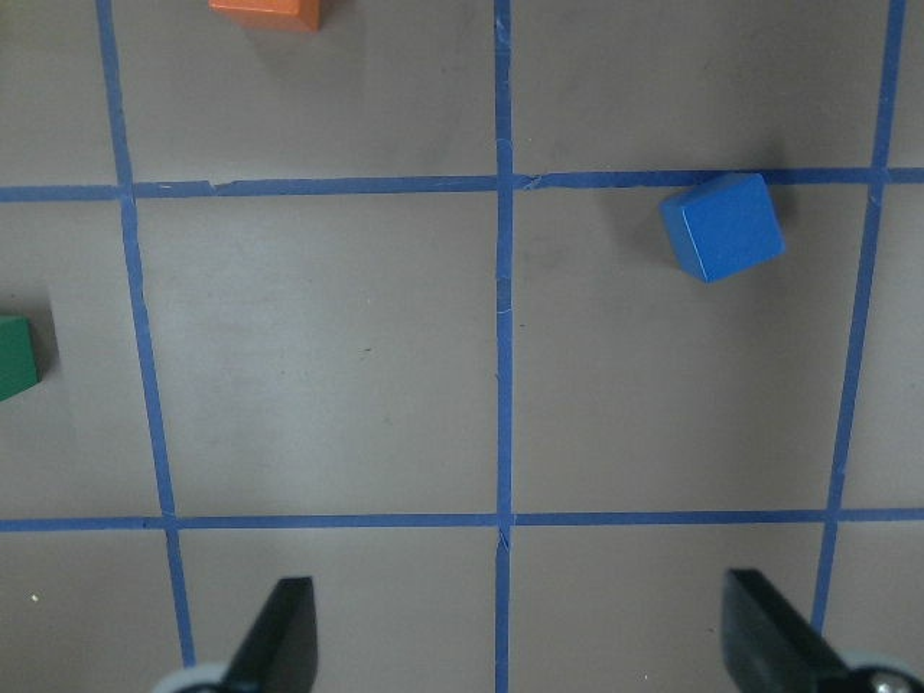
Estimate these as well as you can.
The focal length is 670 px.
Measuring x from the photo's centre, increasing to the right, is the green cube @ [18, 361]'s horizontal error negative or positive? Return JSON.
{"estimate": "negative"}
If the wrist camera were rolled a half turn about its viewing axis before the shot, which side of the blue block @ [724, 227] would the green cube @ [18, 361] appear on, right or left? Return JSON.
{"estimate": "right"}
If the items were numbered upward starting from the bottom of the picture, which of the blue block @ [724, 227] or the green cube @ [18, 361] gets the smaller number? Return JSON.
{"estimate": "the green cube"}
